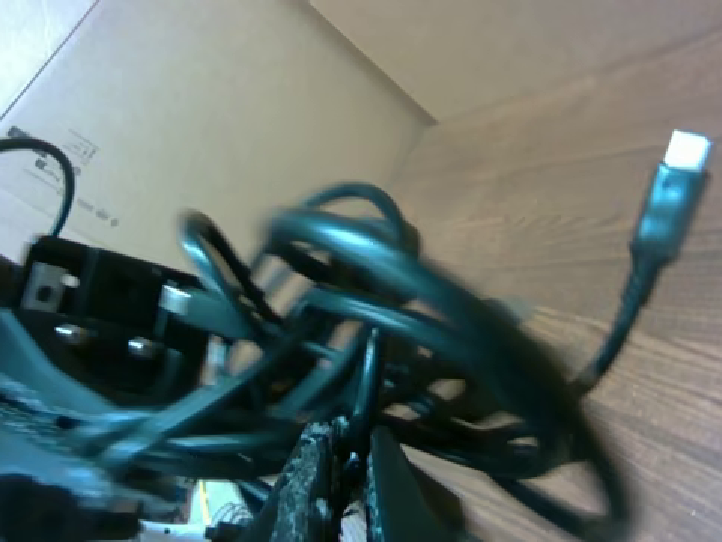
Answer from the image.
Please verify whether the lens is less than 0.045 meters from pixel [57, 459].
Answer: No.
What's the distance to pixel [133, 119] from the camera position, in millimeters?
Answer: About 938 millimeters.
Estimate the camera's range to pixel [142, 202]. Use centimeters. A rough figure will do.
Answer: About 95 centimeters.
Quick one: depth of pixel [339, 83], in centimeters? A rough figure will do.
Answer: About 108 centimeters.
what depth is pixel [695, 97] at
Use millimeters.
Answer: About 516 millimeters.
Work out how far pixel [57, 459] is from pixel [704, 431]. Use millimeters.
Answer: About 391 millimeters.
